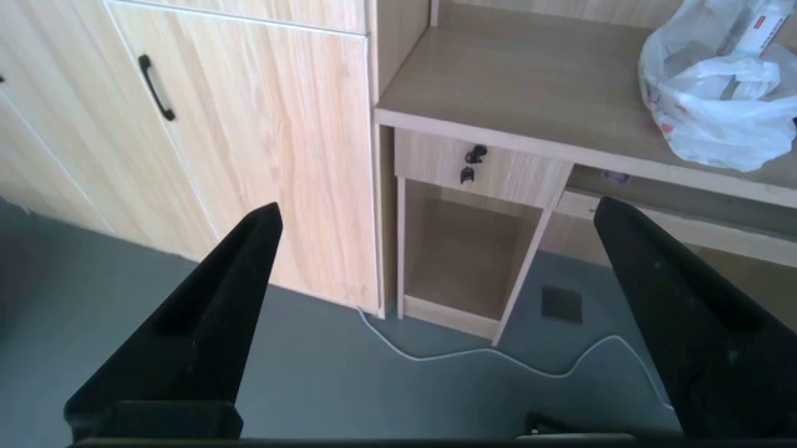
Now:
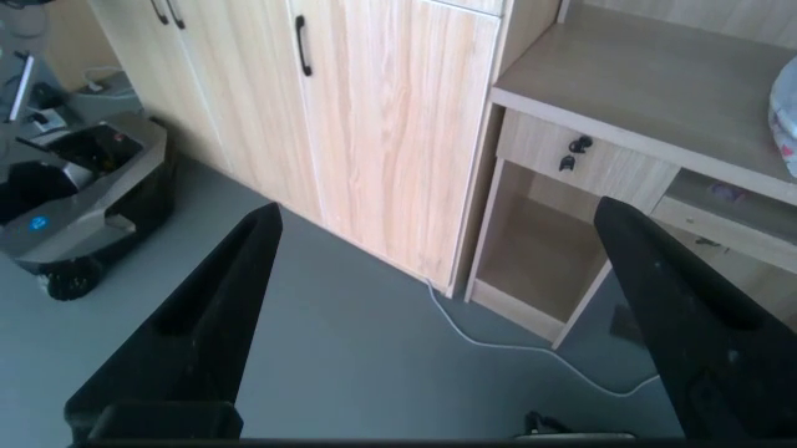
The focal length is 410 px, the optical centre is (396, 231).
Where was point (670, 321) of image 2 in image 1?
on the gripper
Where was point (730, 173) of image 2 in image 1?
[618, 163]
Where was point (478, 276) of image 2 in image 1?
[407, 293]
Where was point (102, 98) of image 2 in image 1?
out of view
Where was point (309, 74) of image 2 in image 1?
[172, 117]
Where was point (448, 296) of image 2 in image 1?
[381, 317]
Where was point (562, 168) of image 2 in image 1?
[463, 180]
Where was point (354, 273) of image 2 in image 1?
[277, 315]
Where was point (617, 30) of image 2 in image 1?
[490, 27]
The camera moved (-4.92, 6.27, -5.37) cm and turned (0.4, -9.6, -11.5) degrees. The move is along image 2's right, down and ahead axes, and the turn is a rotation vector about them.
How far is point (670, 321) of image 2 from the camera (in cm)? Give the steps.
In image 1: it moves with the camera, so can't triangulate
Depth ≈ 9.3 cm
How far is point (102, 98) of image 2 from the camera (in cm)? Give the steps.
In image 1: out of view, so can't triangulate
Depth ≈ 173.7 cm
